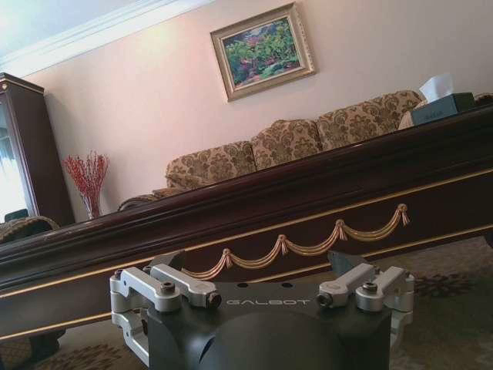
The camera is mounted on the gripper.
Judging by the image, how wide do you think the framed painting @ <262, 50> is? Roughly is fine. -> ~0.8 meters
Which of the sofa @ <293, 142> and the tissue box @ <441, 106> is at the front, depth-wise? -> the tissue box
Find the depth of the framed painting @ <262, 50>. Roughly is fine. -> ~2.6 meters
